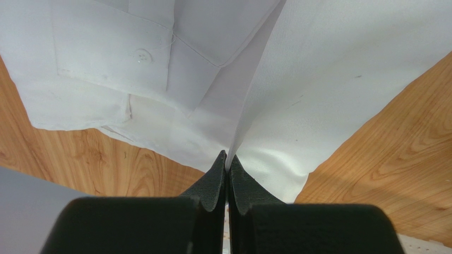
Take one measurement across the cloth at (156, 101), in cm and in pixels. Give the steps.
Real size ≈ 28.2 cm
Edge pixels: (23, 101), (389, 101)
Apparent size = 389 - 23 = 366 px
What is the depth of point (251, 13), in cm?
12.8
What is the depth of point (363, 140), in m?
0.177
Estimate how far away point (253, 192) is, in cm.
8.3
